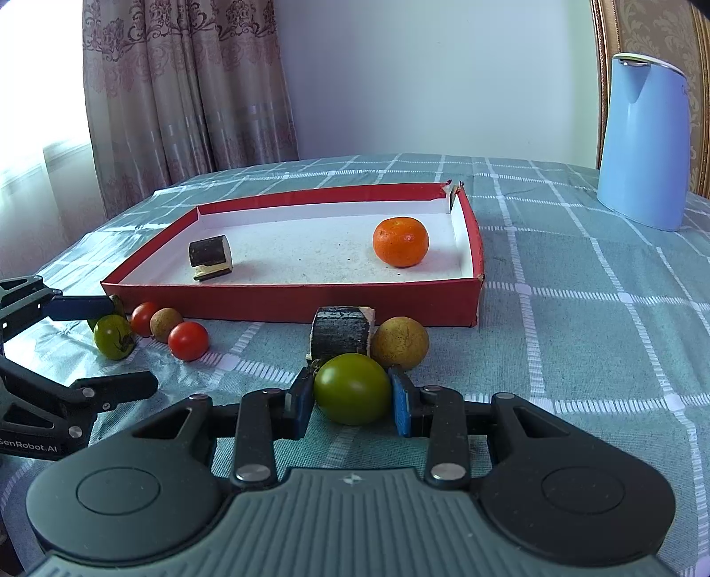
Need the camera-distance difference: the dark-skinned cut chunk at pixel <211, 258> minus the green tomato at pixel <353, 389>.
approx. 14.8 centimetres
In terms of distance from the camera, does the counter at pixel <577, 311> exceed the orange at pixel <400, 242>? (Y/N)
N
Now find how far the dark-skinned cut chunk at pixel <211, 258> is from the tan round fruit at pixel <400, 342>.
approx. 18.9 centimetres
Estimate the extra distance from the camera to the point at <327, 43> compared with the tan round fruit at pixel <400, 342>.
approx. 86.7 centimetres
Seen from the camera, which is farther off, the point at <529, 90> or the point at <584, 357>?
the point at <529, 90>
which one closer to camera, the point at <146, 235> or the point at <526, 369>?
the point at <526, 369>
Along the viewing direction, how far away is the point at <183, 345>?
approx. 19.2 centimetres
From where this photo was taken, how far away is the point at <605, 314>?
approx. 18.5 centimetres
